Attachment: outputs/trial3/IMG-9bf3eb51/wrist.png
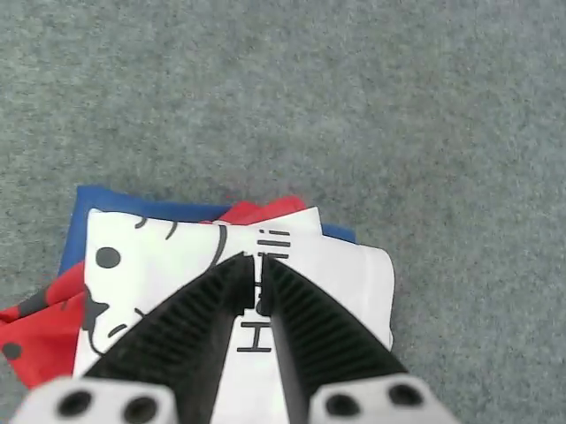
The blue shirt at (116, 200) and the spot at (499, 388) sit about 28.5 cm from each other.
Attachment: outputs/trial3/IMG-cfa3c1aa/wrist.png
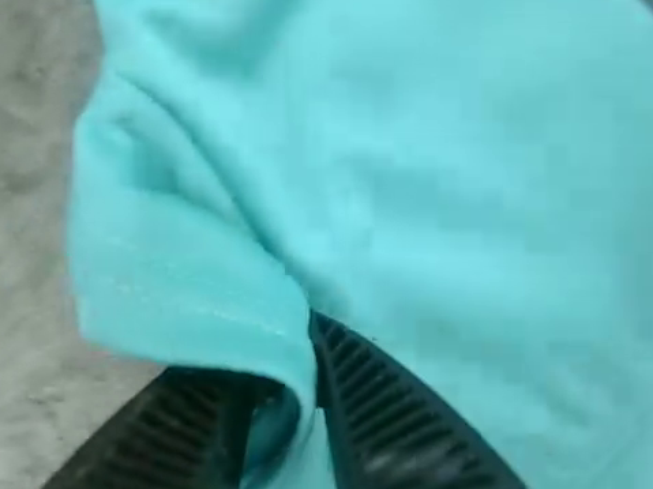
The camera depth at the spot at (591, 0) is 11.6 cm.
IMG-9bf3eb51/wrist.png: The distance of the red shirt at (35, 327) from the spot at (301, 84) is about 21.6 cm.
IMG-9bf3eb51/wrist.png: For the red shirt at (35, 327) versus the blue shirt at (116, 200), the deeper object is the blue shirt.
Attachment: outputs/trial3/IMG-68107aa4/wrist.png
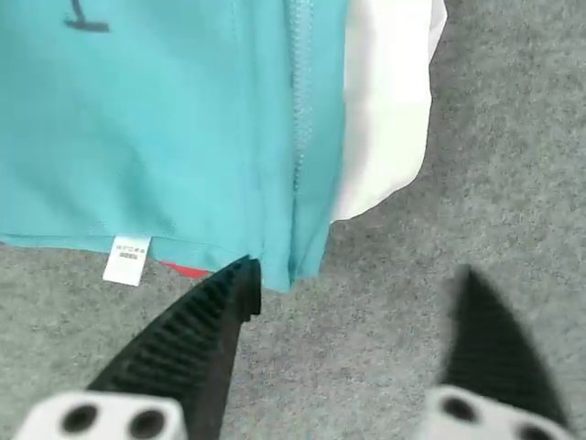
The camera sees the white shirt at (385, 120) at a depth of 15.8 cm.
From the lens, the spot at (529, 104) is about 21.6 cm away.
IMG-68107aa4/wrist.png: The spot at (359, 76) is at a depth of 15.3 cm.
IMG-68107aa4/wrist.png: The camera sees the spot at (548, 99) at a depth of 21.6 cm.
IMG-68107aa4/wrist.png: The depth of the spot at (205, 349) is 9.3 cm.
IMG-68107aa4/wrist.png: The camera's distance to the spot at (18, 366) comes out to 24.1 cm.
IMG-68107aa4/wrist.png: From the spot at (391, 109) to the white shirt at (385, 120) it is 0.5 cm.
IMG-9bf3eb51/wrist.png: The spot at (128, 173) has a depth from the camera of 25.3 cm.
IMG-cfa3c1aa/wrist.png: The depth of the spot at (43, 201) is 13.5 cm.
